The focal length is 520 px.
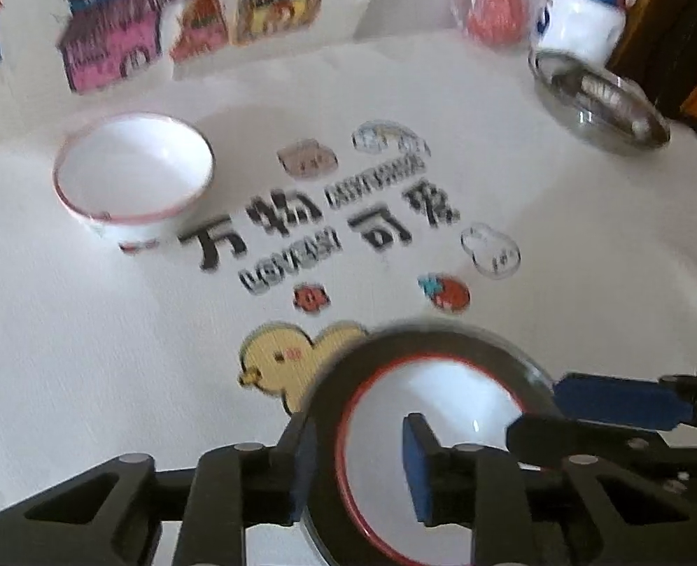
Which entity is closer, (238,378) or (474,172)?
(238,378)

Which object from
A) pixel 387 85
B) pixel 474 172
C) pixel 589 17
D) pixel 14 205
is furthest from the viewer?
pixel 589 17

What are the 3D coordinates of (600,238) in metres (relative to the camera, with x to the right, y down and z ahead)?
(0.193, -0.035, 0.370)

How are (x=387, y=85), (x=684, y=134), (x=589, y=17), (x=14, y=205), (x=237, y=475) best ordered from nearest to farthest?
1. (x=237, y=475)
2. (x=14, y=205)
3. (x=387, y=85)
4. (x=589, y=17)
5. (x=684, y=134)

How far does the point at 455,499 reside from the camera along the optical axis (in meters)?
0.097

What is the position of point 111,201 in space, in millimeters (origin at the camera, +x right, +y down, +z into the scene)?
(-134, -47, 274)

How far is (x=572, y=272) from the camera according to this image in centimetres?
34.0

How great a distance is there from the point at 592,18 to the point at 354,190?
1.283 feet

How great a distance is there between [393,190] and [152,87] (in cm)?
20.0

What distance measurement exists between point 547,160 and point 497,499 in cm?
39.5

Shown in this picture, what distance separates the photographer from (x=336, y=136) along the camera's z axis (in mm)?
368

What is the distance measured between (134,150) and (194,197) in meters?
0.068

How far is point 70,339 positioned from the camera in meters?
0.230

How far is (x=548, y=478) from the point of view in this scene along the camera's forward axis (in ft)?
0.288

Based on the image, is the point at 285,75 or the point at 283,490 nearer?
the point at 283,490

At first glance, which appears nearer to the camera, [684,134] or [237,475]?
[237,475]

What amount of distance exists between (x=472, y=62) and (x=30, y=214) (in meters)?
0.432

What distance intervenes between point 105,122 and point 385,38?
31.6 cm

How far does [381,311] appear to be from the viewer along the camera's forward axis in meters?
0.284

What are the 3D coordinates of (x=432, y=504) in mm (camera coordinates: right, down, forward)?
(17, 44, 98)

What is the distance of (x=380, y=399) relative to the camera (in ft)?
0.633

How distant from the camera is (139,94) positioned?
0.352 meters

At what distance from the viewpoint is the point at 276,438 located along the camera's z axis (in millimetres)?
228
